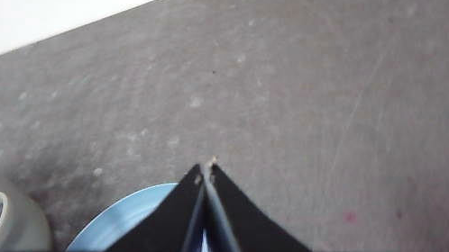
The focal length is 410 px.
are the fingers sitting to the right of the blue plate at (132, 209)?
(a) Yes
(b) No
(a)
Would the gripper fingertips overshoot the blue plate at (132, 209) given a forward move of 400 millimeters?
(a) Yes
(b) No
(a)
